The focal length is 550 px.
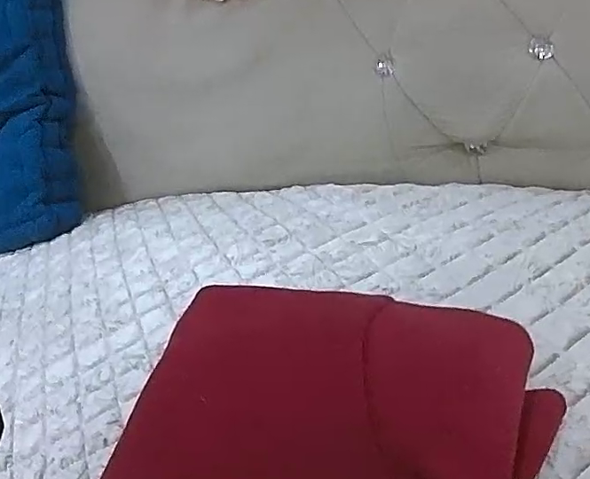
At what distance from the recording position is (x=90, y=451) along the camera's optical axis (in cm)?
34.3

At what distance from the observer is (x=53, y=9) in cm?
68.2

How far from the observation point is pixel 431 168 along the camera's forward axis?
22.34 inches

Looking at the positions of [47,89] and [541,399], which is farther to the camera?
[47,89]

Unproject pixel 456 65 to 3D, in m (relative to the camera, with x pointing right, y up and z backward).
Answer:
(0.152, 0.179, -0.508)

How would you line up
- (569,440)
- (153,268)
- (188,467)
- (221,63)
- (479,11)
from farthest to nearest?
1. (221,63)
2. (153,268)
3. (479,11)
4. (569,440)
5. (188,467)

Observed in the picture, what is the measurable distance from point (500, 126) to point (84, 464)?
1.558 feet

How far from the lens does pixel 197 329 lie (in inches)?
12.00

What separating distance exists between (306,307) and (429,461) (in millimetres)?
122

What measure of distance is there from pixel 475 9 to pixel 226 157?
34.7 centimetres

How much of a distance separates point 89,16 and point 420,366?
26.91 inches

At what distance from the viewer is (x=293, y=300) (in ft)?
0.98

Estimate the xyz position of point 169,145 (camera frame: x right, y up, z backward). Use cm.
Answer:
(-16.8, 13.0, -72.0)

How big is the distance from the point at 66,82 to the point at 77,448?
1.802ft

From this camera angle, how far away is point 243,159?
0.67 m

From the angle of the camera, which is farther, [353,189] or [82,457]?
[353,189]

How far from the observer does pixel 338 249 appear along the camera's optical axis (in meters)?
0.47

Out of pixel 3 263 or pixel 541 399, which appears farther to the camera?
pixel 3 263

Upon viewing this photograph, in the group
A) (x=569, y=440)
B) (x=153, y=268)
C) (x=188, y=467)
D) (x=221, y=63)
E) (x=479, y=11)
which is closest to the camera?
(x=188, y=467)

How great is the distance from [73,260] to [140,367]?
0.883ft

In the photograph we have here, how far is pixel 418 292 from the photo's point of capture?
396mm

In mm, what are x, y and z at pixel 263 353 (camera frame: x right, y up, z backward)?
(-16, -56, -266)

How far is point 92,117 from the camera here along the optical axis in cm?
75.2
